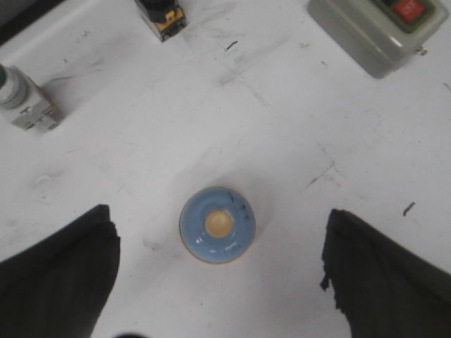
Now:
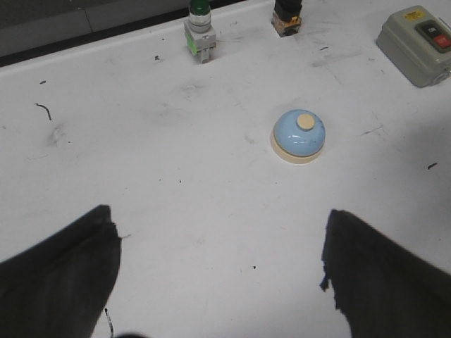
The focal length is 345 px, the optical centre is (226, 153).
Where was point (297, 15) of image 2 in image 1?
[172, 10]
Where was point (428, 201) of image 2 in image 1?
hidden
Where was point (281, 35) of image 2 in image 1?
[162, 39]
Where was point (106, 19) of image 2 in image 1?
out of view
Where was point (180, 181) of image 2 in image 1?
out of view
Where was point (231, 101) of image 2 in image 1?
[110, 186]
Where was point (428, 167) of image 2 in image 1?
[404, 213]
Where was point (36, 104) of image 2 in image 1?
out of view
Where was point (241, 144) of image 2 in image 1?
[140, 256]
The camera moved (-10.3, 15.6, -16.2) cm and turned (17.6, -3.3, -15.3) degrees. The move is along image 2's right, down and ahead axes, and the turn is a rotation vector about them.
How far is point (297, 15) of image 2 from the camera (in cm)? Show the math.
Match in image 1: (172, 10)
Lens distortion: small
With the camera's turn undone = (172, 10) rotated by (-17.6, 3.3, 15.3) degrees = (218, 117)
Disparity in y = 117 - 15 = 102 px
Pixels from centre = 117 - 153 = -36 px
Depth = (focal length · move down - pixels from centre · move ahead) / disparity = (345 · 15.6 - (-36) · (-16.2)) / 102 = (5382 - 583.2) / 102 = 4798.8 / 102 = 47.0 cm
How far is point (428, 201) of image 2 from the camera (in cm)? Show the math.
Match in image 1: hidden, so can't triangulate
Estimated depth ≈ 38.8 cm
